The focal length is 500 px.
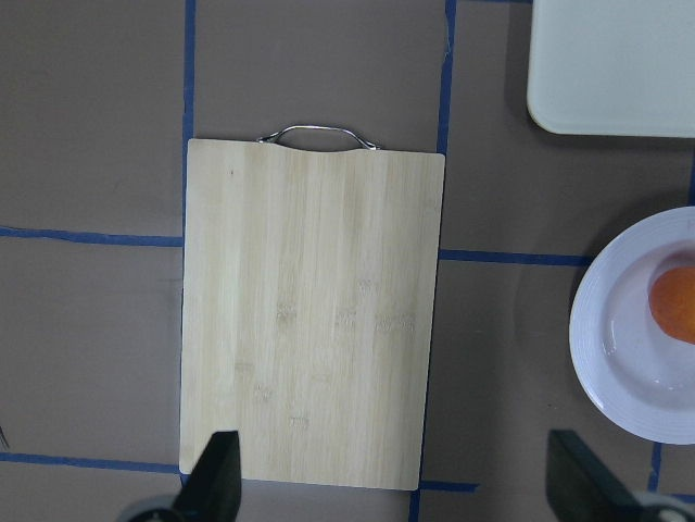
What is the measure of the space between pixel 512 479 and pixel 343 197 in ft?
1.09

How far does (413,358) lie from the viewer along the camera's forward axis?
495 mm

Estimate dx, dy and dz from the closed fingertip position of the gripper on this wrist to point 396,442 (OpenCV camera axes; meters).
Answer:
(0.034, 0.121, 0.344)

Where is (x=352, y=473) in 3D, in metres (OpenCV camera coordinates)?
(0.002, 0.212, 0.507)

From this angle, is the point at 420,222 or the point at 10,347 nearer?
the point at 420,222

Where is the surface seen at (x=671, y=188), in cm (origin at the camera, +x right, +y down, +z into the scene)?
(30.5, -7.1, 47.6)

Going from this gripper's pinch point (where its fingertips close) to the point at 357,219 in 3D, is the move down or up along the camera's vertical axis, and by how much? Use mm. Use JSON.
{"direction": "up", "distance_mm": 99}

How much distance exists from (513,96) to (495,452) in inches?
13.79

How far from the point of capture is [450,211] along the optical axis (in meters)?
0.48

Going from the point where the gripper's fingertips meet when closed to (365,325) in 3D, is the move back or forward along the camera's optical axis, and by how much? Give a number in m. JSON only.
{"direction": "forward", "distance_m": 0.332}

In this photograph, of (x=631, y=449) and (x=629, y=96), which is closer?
(x=629, y=96)

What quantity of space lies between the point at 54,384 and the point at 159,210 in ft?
0.70

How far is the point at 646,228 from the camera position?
44.8cm

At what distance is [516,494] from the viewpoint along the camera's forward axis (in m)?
0.52

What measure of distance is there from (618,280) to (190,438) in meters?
0.44

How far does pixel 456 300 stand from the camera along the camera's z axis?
1.623ft

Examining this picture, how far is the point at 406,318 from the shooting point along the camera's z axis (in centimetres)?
49.1

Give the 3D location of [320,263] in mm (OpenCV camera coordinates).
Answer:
(-28, 1, 486)

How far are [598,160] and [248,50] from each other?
34.6 centimetres

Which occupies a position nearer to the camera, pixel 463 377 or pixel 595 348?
pixel 595 348

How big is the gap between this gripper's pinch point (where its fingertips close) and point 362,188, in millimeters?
342

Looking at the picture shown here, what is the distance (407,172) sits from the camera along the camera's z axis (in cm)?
47.5

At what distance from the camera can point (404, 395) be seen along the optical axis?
49.9cm

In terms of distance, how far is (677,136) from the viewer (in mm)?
464

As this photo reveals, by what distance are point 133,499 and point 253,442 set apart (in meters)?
0.15
